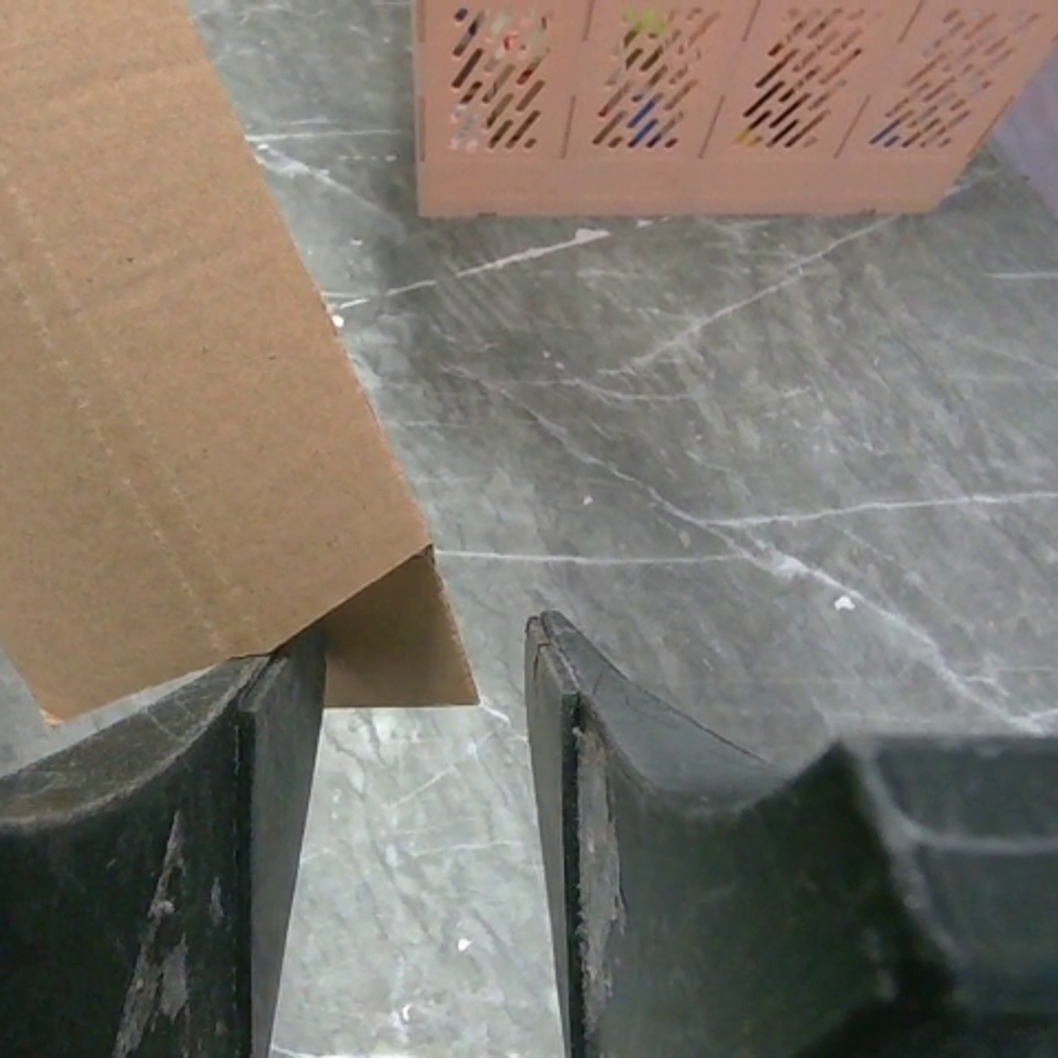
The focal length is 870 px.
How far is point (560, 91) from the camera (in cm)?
45.3
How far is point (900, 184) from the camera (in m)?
0.522
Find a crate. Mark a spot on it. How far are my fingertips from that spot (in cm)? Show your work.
Where the fingertips would meet: at (439, 621), depth ≈ 14.9 cm
Crate: at (556, 104), depth ≈ 46.0 cm
Ahead = object depth - fingertip depth = 46.0 - 14.9 = 31.1 cm
Right of the fingertips ≈ 5.6 cm
Down from the fingertips ≈ -24.0 cm
Straight-line distance = √(ahead² + right² + down²) = √(31.1² + 5.6² + (-24.0)²) = 39.7 cm
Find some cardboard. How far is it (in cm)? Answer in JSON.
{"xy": [23, 274], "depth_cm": 10.5}
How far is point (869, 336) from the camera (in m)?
0.509
